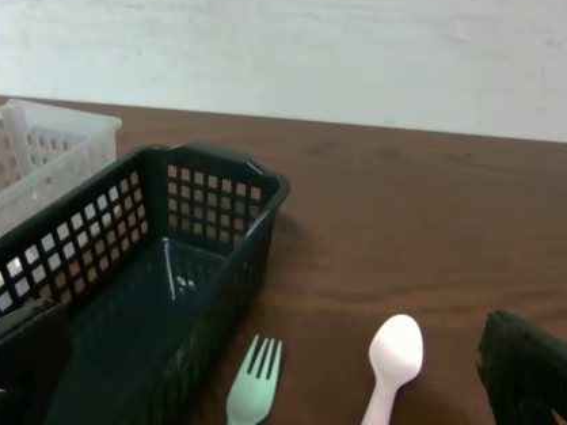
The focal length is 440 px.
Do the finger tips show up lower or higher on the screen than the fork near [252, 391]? higher
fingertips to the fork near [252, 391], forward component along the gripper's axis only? 0.115 meters
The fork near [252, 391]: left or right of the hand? left
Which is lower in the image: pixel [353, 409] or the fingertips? pixel [353, 409]
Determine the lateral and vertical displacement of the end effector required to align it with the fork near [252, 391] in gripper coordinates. left 0.012 meters, down 0.155 meters
